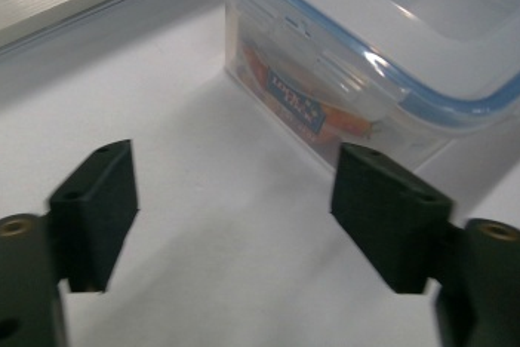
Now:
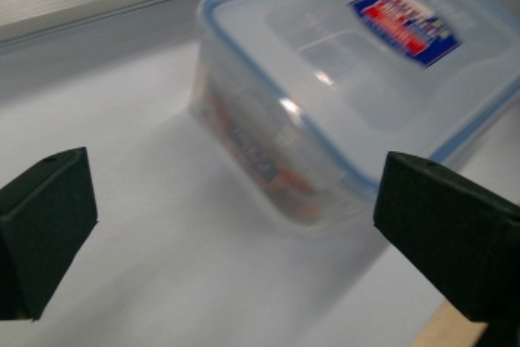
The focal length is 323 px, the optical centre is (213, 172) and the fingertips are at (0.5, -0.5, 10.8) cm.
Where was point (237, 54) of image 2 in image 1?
out of view
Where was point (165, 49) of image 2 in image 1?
[194, 17]
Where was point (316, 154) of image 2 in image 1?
[368, 76]
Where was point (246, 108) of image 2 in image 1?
[281, 47]
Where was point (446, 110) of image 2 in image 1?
out of view
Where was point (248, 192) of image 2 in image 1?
[295, 149]
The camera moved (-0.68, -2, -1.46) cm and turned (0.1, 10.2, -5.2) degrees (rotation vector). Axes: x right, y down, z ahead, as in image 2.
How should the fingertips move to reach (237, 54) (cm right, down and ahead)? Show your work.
Same point in image 1: out of view, so can't triangulate
Depth by eye ≈ 13.6 cm
Right of the camera = (x − centre x) × depth ÷ focal length = (237 − 213) × 13.6 ÷ 323 = 1.0 cm
Down from the camera = (y − centre y) × depth ÷ focal length = (54 − 172) × 13.6 ÷ 323 = -5.0 cm
Offset = (right, down, depth) − fingertips = (1.0, -5.0, 13.6) − (0.5, -0.5, 10.8) = (0.5, -4.5, 2.8) cm
Would closing now pinch that exact spot? no
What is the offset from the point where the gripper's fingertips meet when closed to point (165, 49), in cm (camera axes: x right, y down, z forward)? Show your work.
Same point in image 1: (194, 17)
Lens distortion: small
Without the rotation = (194, 17) rotated by (-0.1, -10.2, 5.2) degrees = (150, 10)
Parallax in y = 10 − 49 = -39 px
Pixels from centre = 10 − 172 = -162 px
Depth = (focal length × move down − pixels from centre × move ahead) ÷ parallax = (323 × (-2) − (-162) × (-1.46)) ÷ (-39) = (-646 − 236.52) ÷ (-39) = -882.52 ÷ (-39) = 22.6 cm
Right of the camera = (x − centre x) × depth ÷ focal length = (165 − 213) × 22.6 ÷ 323 = -3.4 cm
Down from the camera = (y − centre y) × depth ÷ focal length = (49 − 172) × 22.6 ÷ 323 = -8.6 cm
Offset = (right, down, depth) − fingertips = (-3.4, -8.6, 22.6) − (0.5, -0.5, 10.8) = (-3.9, -8.1, 11.8) cm
Would closing now pinch that exact spot? no
